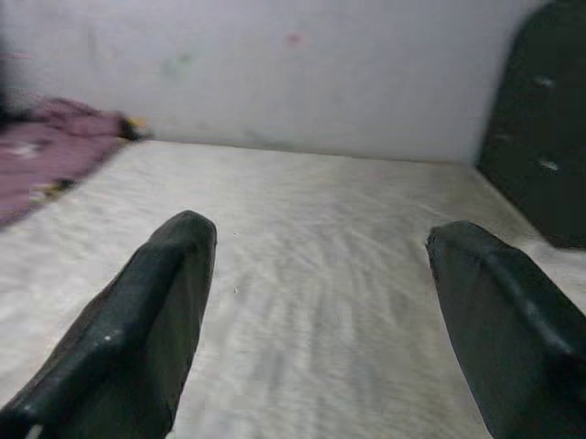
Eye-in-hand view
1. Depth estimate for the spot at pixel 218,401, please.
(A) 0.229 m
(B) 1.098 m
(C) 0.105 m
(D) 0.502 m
D
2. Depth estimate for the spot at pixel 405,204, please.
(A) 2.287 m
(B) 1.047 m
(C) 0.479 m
B
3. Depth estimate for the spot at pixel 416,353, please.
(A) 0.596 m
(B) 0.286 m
A
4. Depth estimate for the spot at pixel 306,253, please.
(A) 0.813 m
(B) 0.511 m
A
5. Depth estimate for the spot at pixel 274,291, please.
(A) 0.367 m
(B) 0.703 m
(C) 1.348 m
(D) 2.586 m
B
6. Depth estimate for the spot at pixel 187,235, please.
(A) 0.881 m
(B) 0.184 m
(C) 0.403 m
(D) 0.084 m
D
